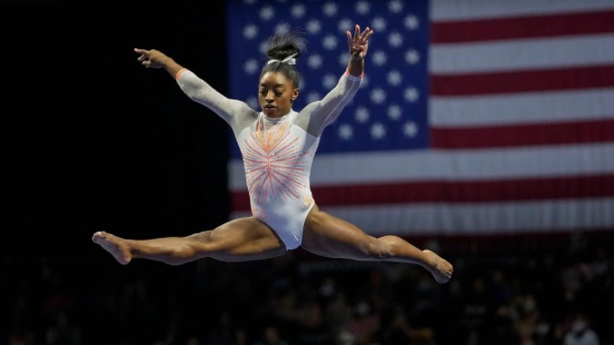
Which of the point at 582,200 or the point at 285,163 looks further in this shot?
the point at 582,200

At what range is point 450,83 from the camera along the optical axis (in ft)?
75.2

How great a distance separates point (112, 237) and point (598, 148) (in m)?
12.4

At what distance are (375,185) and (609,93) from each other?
9.15ft

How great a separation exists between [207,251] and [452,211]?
38.7ft

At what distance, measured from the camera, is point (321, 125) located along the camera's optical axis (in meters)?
12.0

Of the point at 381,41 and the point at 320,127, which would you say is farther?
the point at 381,41

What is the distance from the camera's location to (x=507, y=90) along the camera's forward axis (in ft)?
74.3

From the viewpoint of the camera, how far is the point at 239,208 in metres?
23.8

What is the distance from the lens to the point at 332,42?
915 inches

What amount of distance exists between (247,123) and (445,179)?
10942 mm

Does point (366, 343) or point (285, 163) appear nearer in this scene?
point (285, 163)

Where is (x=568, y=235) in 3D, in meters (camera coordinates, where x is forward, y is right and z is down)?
(24.20, 3.02, 0.73)

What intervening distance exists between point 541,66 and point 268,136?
10927 mm

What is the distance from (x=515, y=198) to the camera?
2284 cm

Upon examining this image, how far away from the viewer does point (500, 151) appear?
2283 centimetres

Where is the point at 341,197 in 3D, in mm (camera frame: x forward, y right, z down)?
(23281, 379, 278)

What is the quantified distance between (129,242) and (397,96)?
40.3 ft

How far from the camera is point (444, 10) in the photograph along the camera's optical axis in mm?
23109

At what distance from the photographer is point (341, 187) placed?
23.3m

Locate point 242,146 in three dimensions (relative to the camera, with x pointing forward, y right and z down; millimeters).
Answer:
(12297, -377, -152)
